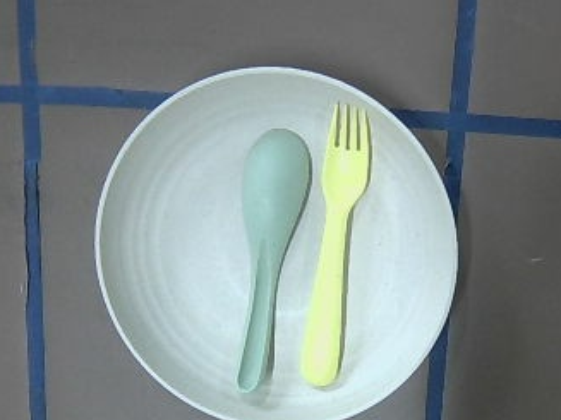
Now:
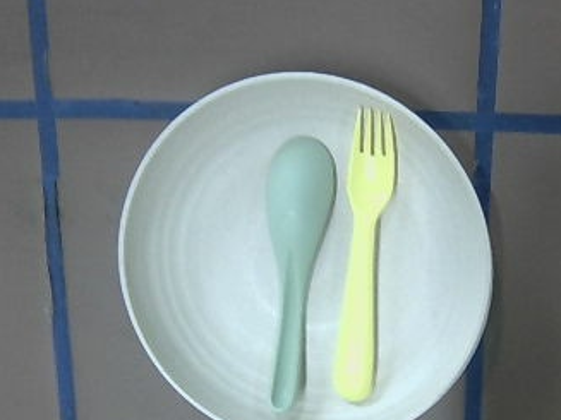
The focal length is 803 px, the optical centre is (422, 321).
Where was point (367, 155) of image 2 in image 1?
[343, 149]
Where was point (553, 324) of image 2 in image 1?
[515, 319]
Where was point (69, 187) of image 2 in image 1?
[49, 169]
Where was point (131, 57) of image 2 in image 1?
[115, 45]
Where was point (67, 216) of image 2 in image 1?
[46, 197]
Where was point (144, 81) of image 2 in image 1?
[128, 68]
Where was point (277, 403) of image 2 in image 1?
[243, 385]
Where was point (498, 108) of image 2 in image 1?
[470, 109]
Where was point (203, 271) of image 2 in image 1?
[177, 255]
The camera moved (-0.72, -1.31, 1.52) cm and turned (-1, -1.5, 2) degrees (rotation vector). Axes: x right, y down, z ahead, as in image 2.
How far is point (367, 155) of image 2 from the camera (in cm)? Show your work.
Same point in image 1: (343, 149)
Lens distortion: small
Corrected for the turn = (343, 149) rotated by (1, 1.5, -2) degrees = (358, 137)
Shift in y = 137 - 155 = -18 px
Pixels from centre = 137 - 321 = -184 px
Depth = (focal length * move down - pixels from centre * move ahead) / shift = (803 * (-1.31) - (-184) * 1.52) / (-18) = (-1051.93 - (-279.68)) / (-18) = -772.25 / (-18) = 42.9 cm
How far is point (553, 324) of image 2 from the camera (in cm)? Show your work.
Same point in image 1: (515, 319)
Lens distortion: small
Corrected for the turn = (515, 319) rotated by (1, 1.5, -2) degrees = (536, 301)
Shift in y = 301 - 324 = -23 px
Pixels from centre = 301 - 321 = -20 px
Depth = (focal length * move down - pixels from centre * move ahead) / shift = (803 * (-1.31) - (-20) * 1.52) / (-23) = (-1051.93 - (-30.4)) / (-23) = -1021.53 / (-23) = 44.4 cm
